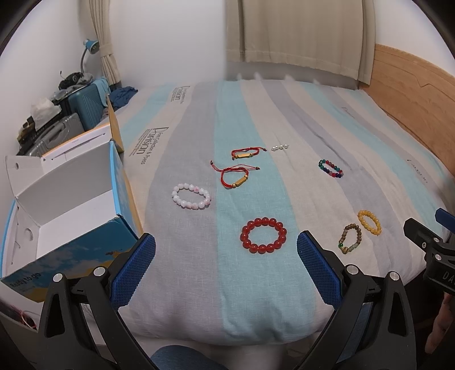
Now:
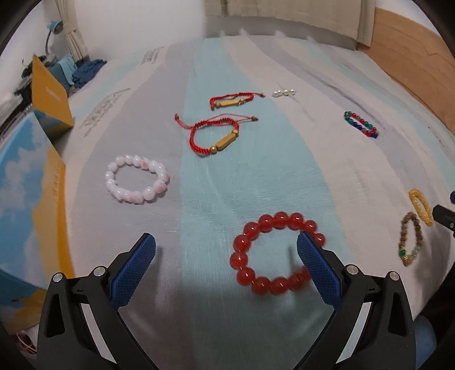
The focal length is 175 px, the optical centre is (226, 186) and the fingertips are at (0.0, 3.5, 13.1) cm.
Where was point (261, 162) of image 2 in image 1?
[258, 194]
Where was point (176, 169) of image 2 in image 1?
[214, 194]
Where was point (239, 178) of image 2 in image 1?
[246, 201]
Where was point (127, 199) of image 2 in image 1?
[189, 207]
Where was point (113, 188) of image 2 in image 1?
[179, 200]
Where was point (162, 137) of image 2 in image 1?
[204, 174]
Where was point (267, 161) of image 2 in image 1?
[261, 193]
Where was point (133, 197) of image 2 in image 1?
[193, 205]
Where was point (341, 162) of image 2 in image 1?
[305, 194]
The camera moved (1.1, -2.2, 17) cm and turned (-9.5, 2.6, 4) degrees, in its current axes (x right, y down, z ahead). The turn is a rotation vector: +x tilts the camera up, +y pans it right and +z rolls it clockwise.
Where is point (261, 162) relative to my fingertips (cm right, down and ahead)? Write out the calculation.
Match in image 1: (258, 194)
Lens distortion: too large to triangulate
Depth: about 17.7 cm
Right of the camera: about 3.7 cm
Down from the camera: about -2.5 cm
From the fingertips = (right, down, depth) - fingertips = (3.7, -2.5, 17.7) - (0.0, 3.5, 13.1) = (3.7, -6.0, 4.6) cm
If I closed now, would that point be between the fingertips? no
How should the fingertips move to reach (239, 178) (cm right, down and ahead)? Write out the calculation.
Match in image 1: (246, 201)
Lens distortion: small
With the camera's turn undone = (246, 201) rotated by (9.5, -2.6, -4) degrees = (238, 171)
Parallax in y = 171 - 178 = -7 px, too small to triangulate
Depth: about 16.7 cm
Right of the camera = (x - centre x) * depth / focal length = (239 - 226) * 16.7 / 175 = 1.2 cm
Down from the camera = (y - centre y) * depth / focal length = (178 - 186) * 16.7 / 175 = -0.8 cm
From the fingertips = (right, down, depth) - fingertips = (1.2, -0.8, 16.7) - (0.0, 3.5, 13.1) = (1.2, -4.3, 3.6) cm
If I closed now, would that point be between the fingertips? no
